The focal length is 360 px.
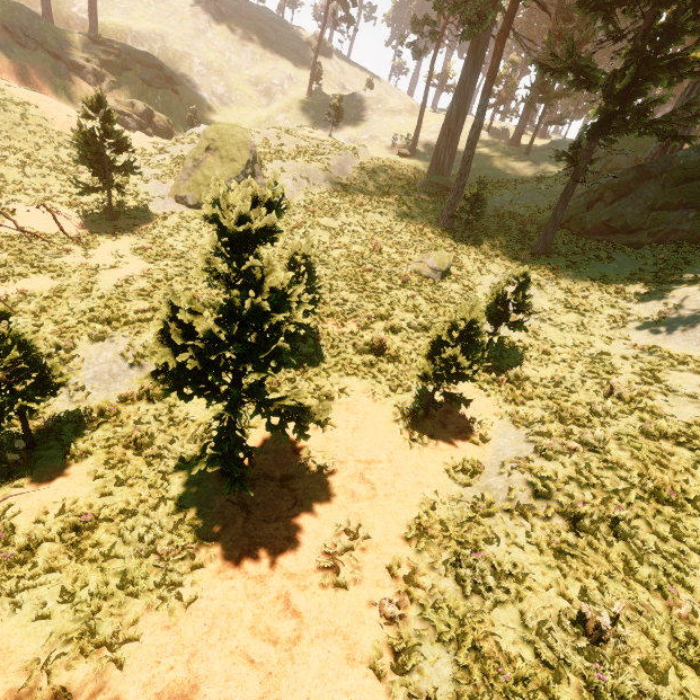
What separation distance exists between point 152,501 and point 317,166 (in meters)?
25.9

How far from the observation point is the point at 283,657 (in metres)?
5.49

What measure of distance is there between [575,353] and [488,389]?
4034mm

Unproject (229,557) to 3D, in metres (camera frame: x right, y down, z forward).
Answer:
(-2.23, 3.82, 6.66)

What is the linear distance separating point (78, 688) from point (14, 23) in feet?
159

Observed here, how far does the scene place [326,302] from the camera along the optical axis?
47.4 feet

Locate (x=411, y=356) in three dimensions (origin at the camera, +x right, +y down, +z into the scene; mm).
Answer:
(2189, 228, 12826)

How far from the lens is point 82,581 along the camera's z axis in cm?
597

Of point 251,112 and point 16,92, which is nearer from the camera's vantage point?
point 16,92

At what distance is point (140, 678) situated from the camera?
506cm

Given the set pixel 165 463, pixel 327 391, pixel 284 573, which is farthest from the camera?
pixel 327 391

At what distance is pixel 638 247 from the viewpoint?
20.8 m

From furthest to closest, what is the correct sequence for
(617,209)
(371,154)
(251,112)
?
(251,112)
(371,154)
(617,209)

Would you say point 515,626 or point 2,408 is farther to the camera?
point 2,408

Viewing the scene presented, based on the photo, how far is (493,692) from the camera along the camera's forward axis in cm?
504

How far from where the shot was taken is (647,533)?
23.1ft

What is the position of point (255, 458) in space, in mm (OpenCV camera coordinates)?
(-2265, 2572, 8598)

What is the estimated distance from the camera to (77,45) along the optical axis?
115 feet

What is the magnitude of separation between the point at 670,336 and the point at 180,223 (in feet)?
76.7

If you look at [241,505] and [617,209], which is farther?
[617,209]

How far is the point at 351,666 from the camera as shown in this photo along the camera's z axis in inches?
215

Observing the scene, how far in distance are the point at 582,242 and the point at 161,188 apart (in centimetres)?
2670

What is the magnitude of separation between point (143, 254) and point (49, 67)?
3145 cm
